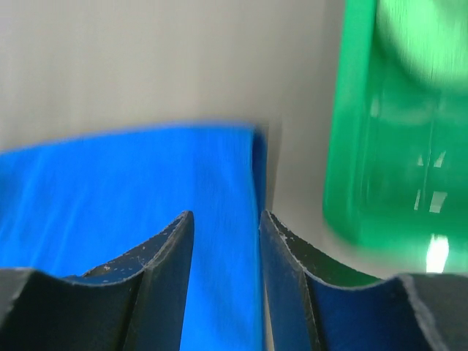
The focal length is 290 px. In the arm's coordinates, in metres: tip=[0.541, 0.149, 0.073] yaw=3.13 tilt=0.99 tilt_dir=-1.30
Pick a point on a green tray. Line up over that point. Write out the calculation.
Green tray: at (395, 195)
Spot straight below the gripper: (254, 212)
Error right in the picture: about 0.084 m
Error up in the picture: about 0.011 m
Picture right, in the arm's axes = (cos(yaw), sin(yaw)) = (cos(3.13), sin(3.13)) = (-1.000, 0.012)
Picture up, in the arm's axes = (-sin(yaw), cos(yaw)) = (-0.012, -1.000)
Move = error right * picture right + error up * picture up = 0.084 * (-1.000, 0.012) + 0.011 * (-0.012, -1.000) = (-0.084, -0.010) m
Target = tip + move = (0.541, 0.149) + (-0.084, -0.010) = (0.457, 0.139) m
Length of the move = sqrt((-0.084)^2 + (-0.010)^2) = 0.085 m
Lined up before the move (within 0.02 m)? 0.085 >= 0.02, so no
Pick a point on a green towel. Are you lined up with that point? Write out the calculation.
Green towel: at (425, 32)
Spot straight below the gripper: (254, 212)
Error right in the picture: about 0.091 m
Error up in the picture: about 0.079 m
Picture right, in the arm's axes = (cos(yaw), sin(yaw)) = (cos(3.13), sin(3.13)) = (-1.000, 0.012)
Picture up, in the arm's axes = (-sin(yaw), cos(yaw)) = (-0.012, -1.000)
Move = error right * picture right + error up * picture up = 0.091 * (-1.000, 0.012) + 0.079 * (-0.012, -1.000) = (-0.092, -0.078) m
Target = tip + move = (0.541, 0.149) + (-0.092, -0.078) = (0.449, 0.071) m
Length of the move = sqrt((-0.092)^2 + (-0.078)^2) = 0.121 m
Lined up (within 0.02 m)? 0.121 >= 0.02, so no
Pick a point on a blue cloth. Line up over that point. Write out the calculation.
Blue cloth: at (82, 200)
Spot straight below the gripper: (254, 212)
Error right in the picture: about -0.156 m
Error up in the picture: about 0.005 m
Picture right, in the arm's axes = (cos(yaw), sin(yaw)) = (cos(3.13), sin(3.13)) = (-1.000, 0.012)
Picture up, in the arm's axes = (-sin(yaw), cos(yaw)) = (-0.012, -1.000)
Move = error right * picture right + error up * picture up = -0.156 * (-1.000, 0.012) + 0.005 * (-0.012, -1.000) = (0.156, -0.007) m
Target = tip + move = (0.541, 0.149) + (0.156, -0.007) = (0.697, 0.142) m
Length of the move = sqrt(0.156^2 + (-0.007)^2) = 0.156 m
Lined up before the move (within 0.02 m)? 0.156 >= 0.02, so no
